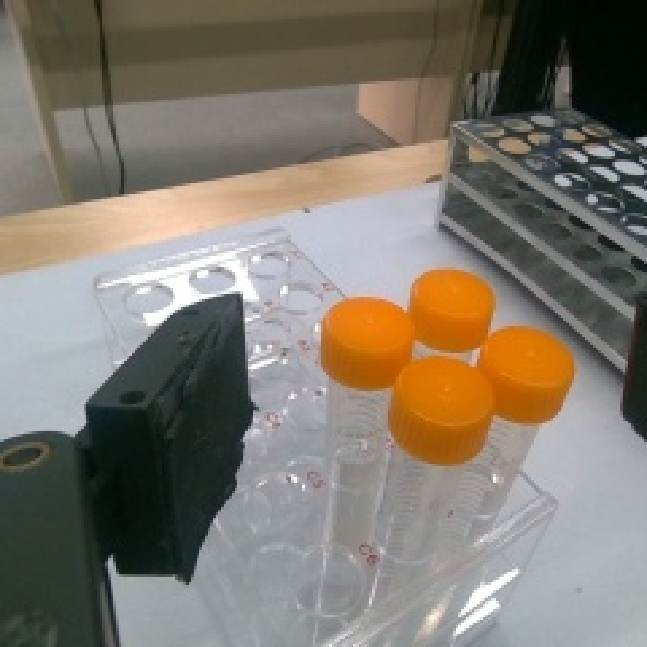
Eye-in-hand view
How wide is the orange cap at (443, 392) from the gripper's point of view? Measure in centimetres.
Roughly 1.9 centimetres.
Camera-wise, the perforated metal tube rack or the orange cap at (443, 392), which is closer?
The orange cap.
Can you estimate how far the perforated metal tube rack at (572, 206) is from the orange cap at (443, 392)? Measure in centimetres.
It comes to 21.0 centimetres.
